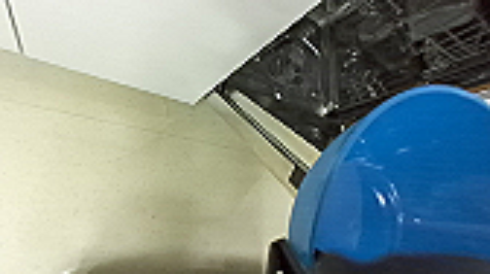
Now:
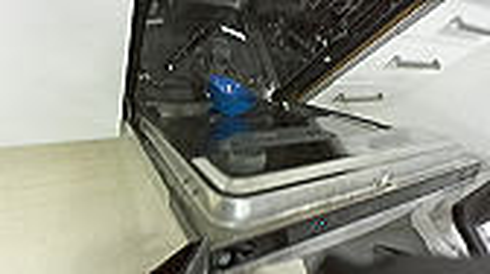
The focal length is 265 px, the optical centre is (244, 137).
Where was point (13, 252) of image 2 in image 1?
[73, 174]
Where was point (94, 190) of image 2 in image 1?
[154, 144]
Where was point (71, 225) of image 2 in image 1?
[126, 169]
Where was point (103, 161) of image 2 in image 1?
[168, 121]
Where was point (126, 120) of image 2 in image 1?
[217, 92]
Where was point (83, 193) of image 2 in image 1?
[143, 143]
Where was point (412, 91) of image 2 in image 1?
hidden
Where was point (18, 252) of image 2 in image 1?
[78, 176]
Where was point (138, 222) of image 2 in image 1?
[181, 187]
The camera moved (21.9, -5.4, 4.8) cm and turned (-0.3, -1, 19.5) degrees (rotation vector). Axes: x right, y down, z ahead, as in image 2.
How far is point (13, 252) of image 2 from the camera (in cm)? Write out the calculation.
In image 1: (73, 174)
Lens distortion: small
With the camera's turn undone = (73, 174) rotated by (0.3, 1, -19.5) degrees = (101, 226)
Disparity in x = 101 − 13 = 88 px
Pixels from centre = 101 − 244 = -143 px
Depth = (focal length × move right − pixels from centre × move ahead) / disparity = (265 × 21.9 − (-143) × 4.8) / 88 = (5803.5 − (-686.4)) / 88 = 6489.9 / 88 = 73.7 cm
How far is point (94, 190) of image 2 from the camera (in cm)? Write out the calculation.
In image 1: (154, 144)
Lens distortion: small
With the camera's turn undone = (154, 144) rotated by (0.3, 1, -19.5) degrees = (166, 171)
Disparity in x = 166 − 94 = 72 px
Pixels from centre = 166 − 244 = -78 px
Depth = (focal length × move right − pixels from centre × move ahead) / disparity = (265 × 21.9 − (-78) × 4.8) / 72 = (5803.5 − (-374.4)) / 72 = 6177.9 / 72 = 85.8 cm
